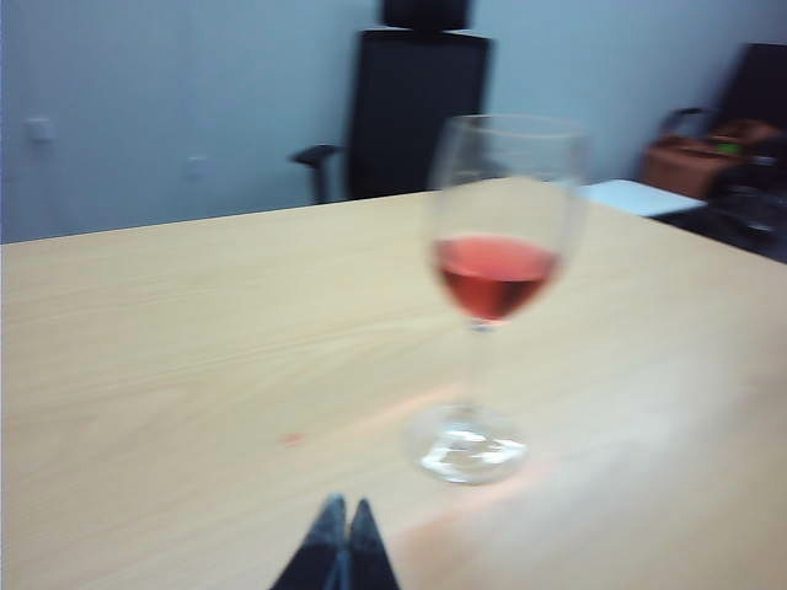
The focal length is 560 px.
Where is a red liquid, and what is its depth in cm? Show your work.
Pixel: (493, 273)
Endpoints: (443, 277), (549, 277)
Span in pixels = 549 − 443 = 106 px
Physical span ≈ 5.2 cm
Depth = focal length × physical span ÷ span in pixels = 560 × 5.2 ÷ 106 = 27.5 cm
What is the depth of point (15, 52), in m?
1.542
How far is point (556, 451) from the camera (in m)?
0.365
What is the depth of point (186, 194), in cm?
195.0
